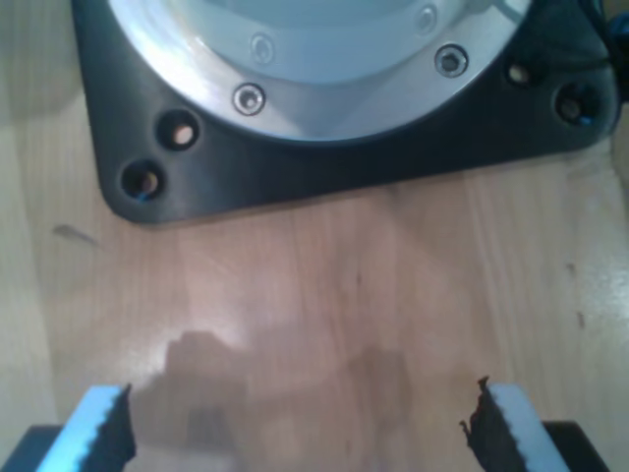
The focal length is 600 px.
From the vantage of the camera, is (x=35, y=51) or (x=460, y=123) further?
(x=35, y=51)

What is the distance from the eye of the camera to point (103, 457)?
112 millimetres

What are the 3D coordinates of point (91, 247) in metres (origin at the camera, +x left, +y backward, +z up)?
(0.065, -0.176, -0.002)

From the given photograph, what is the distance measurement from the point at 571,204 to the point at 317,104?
8.0cm

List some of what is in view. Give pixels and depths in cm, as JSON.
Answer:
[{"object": "black base plate", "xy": [334, 158], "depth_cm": 15.2}]

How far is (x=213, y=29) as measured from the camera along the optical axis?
12.6 cm

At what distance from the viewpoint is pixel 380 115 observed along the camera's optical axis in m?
0.152

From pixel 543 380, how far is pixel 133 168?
132 mm

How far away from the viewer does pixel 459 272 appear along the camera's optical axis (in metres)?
0.174

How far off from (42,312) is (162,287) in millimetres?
35

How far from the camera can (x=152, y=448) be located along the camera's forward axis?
0.567 ft

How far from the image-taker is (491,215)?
0.174 meters

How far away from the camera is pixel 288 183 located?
0.563ft

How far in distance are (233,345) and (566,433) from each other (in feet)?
0.305

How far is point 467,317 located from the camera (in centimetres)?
17.3

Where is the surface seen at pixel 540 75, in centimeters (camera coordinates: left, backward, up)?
(-5.7, -15.3, 4.2)
